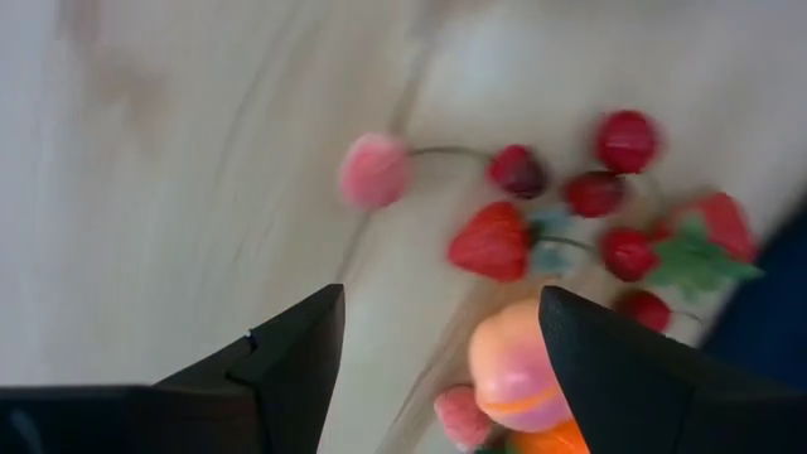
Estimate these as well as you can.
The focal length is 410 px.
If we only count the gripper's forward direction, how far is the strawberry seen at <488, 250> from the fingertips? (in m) 0.06 m
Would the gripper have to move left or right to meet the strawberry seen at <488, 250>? right
